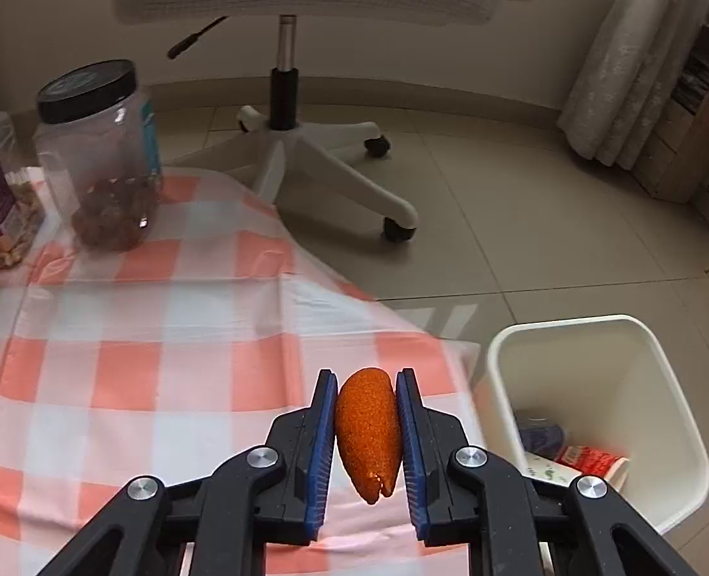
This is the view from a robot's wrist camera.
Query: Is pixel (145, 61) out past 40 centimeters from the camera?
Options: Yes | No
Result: Yes
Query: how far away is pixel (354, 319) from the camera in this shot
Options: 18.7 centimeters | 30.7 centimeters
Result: 30.7 centimeters
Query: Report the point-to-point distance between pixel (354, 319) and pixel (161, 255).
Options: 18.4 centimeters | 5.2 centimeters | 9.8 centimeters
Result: 18.4 centimeters
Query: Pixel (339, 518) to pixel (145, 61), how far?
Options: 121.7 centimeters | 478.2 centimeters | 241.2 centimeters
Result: 121.7 centimeters
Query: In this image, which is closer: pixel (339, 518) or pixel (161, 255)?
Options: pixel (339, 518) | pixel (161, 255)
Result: pixel (339, 518)
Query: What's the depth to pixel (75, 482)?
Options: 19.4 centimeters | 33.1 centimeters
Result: 19.4 centimeters
